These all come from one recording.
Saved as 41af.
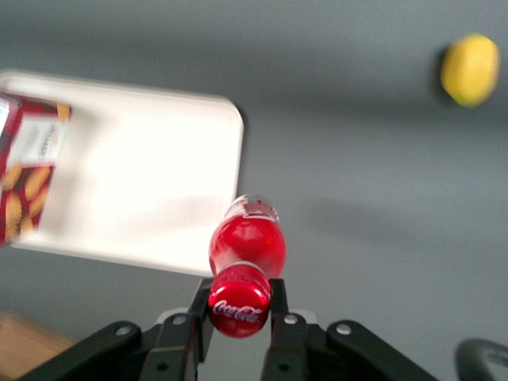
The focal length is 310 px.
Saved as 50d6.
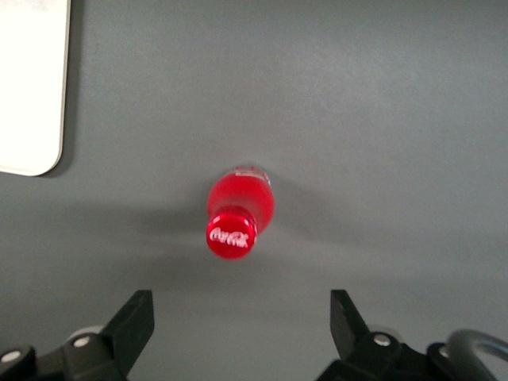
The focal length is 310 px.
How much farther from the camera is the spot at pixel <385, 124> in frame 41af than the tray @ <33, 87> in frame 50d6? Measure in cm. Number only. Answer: 11.9
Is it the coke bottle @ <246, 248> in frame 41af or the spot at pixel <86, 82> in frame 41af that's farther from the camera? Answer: spot at pixel <86, 82> in frame 41af
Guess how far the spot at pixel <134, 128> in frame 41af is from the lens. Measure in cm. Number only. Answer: 45.4
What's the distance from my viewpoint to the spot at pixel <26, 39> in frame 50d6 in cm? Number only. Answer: 31.3
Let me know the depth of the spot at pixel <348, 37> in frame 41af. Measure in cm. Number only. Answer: 42.2
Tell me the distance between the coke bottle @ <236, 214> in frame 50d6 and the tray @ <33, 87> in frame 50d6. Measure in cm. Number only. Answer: 29.9
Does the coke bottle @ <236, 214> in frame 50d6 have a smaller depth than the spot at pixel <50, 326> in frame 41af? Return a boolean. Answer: true
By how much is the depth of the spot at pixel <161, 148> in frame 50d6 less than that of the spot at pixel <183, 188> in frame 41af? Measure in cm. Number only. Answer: 13.3
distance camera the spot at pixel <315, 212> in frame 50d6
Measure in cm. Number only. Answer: 34.2
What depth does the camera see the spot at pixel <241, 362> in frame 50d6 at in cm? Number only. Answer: 36.7
